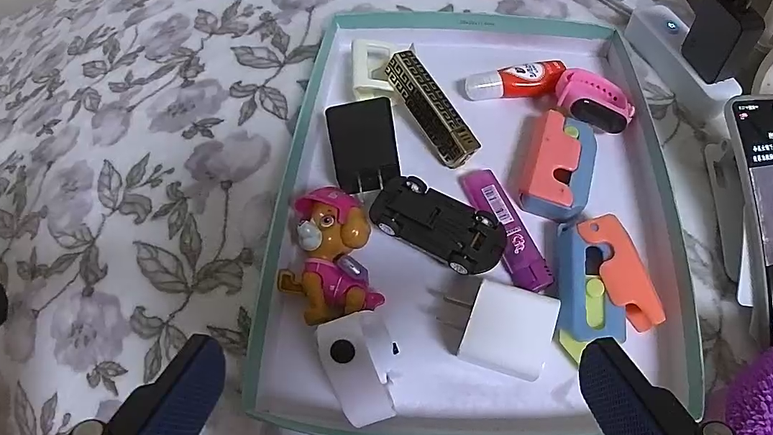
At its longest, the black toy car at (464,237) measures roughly 74mm.
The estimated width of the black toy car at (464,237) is 32mm.
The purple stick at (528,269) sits 230mm from the camera.
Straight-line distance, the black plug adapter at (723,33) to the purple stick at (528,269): 227mm.
